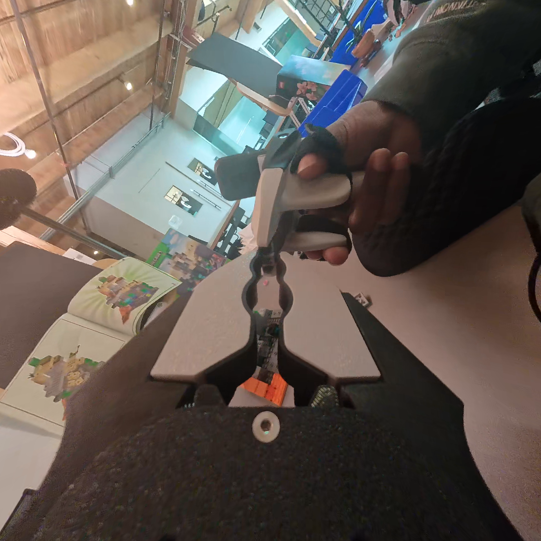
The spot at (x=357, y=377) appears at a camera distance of 0.063 meters.
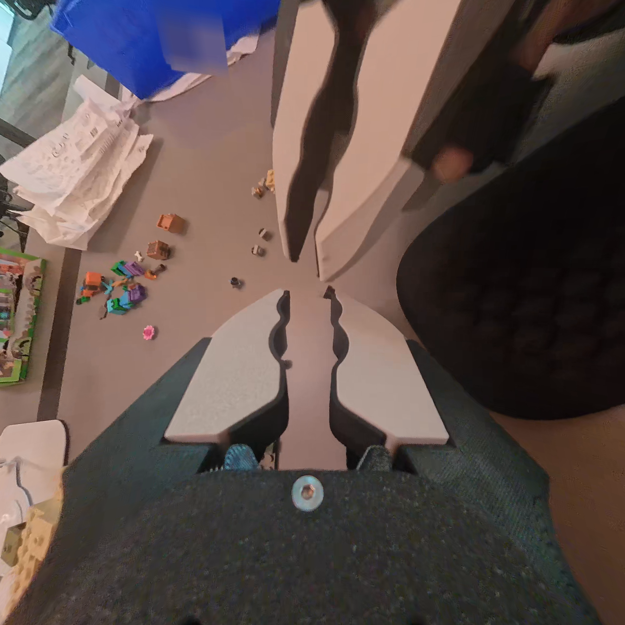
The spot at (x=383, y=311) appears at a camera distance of 0.183 meters.
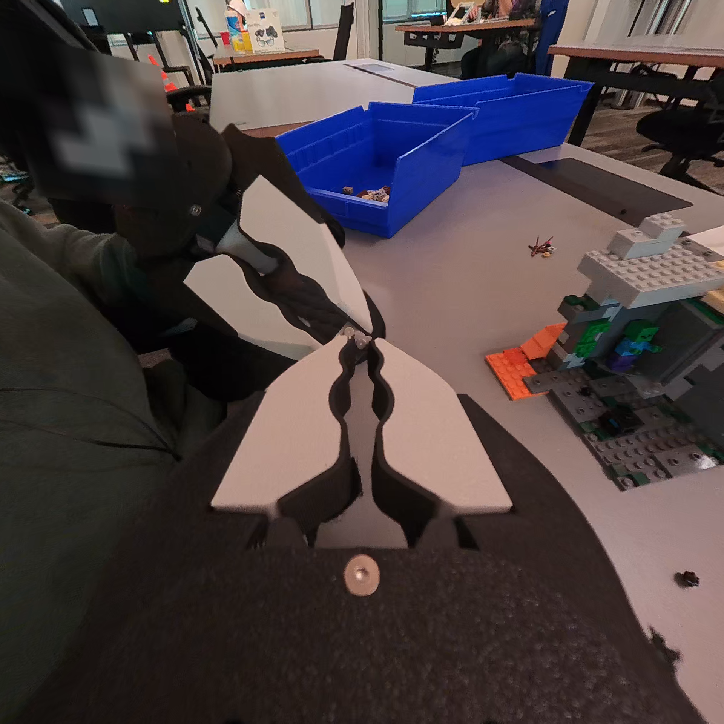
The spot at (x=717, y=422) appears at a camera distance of 0.208 meters.
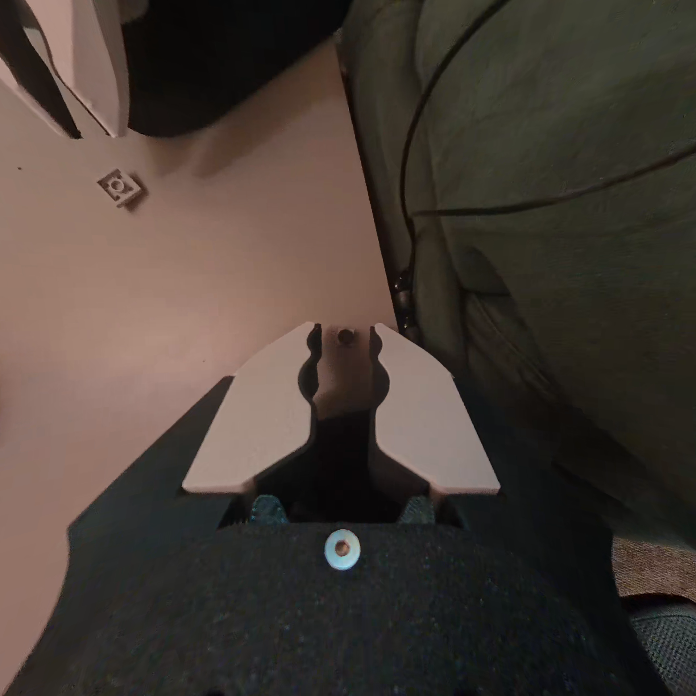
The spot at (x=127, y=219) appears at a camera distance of 0.161 meters.
